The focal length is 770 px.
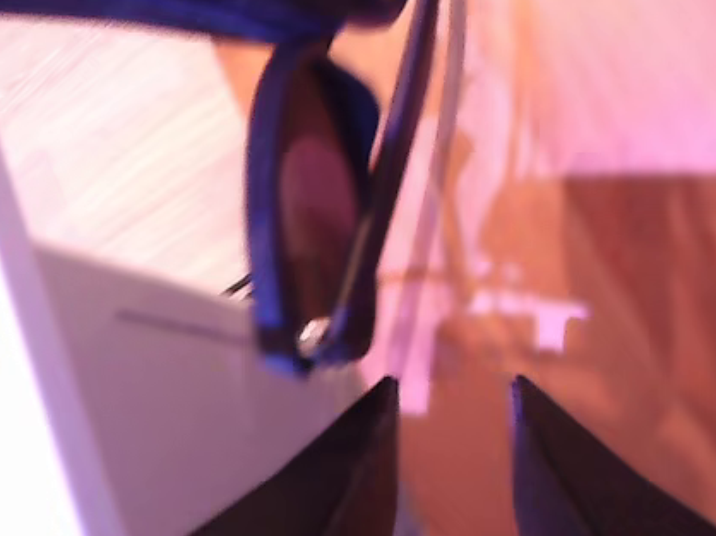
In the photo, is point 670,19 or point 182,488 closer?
point 670,19

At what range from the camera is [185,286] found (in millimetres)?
287

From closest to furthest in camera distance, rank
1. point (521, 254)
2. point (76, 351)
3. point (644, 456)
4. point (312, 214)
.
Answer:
point (312, 214) < point (644, 456) < point (521, 254) < point (76, 351)

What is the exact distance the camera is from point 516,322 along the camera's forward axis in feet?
0.750

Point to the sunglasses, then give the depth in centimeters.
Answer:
(312, 202), 12.2 centimeters

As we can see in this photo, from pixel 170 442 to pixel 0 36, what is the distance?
0.196 meters

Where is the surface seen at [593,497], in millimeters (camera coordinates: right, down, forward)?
(27, 27, 89)

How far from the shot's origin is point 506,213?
0.235 meters

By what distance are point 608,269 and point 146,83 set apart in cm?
19.3

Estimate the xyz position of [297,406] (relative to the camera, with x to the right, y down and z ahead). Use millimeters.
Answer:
(-20, 46, 263)

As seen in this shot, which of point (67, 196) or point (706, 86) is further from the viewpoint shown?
point (67, 196)

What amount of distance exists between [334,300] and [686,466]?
0.434 feet

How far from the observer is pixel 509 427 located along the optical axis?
8.86 inches

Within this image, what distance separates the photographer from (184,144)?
296 mm

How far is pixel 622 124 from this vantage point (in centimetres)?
22.2

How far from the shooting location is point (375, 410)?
0.116m

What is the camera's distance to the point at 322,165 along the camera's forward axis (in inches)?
5.02

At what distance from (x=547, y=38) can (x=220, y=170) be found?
0.126 m
